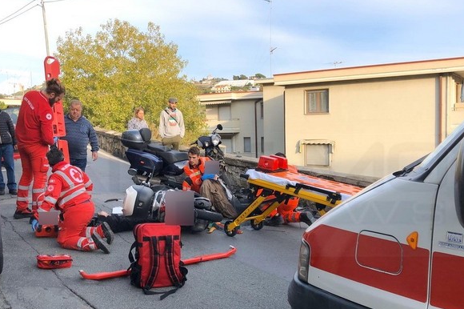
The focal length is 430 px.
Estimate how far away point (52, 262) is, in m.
4.375
